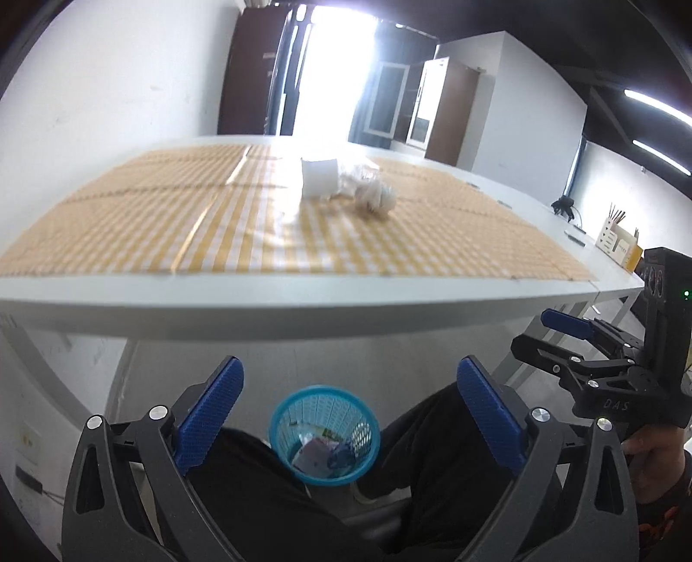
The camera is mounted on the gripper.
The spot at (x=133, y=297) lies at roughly 15.7 cm from the camera.
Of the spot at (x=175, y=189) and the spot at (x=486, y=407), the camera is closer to the spot at (x=486, y=407).
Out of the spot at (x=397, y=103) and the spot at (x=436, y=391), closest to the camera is the spot at (x=436, y=391).
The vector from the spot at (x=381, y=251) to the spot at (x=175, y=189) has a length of 35.1 cm.
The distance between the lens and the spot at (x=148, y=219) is 25.6 cm.
